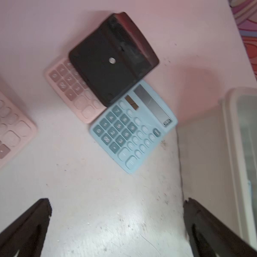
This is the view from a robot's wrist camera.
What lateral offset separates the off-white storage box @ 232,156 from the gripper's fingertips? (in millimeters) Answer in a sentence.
I need to move sideways to line up with the off-white storage box @ 232,156, and the move is 163 mm to the right.
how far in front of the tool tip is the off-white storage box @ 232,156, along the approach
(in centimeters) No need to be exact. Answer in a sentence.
Along the tool axis, the off-white storage box @ 232,156 sits beyond the tool tip by 10 cm.
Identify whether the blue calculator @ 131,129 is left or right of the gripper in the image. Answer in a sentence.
Relative to the end effector, the blue calculator @ 131,129 falls on the right.
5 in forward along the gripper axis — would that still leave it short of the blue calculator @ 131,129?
Yes.
